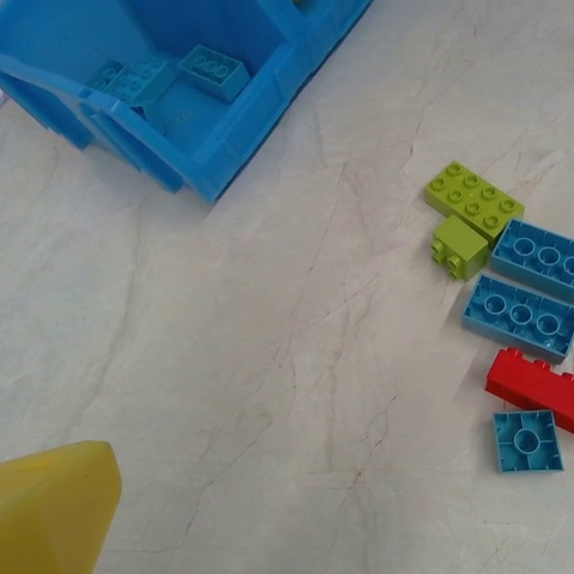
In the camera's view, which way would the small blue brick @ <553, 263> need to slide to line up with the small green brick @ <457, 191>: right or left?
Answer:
left
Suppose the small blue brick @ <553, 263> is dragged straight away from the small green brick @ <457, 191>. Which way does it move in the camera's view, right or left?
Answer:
right
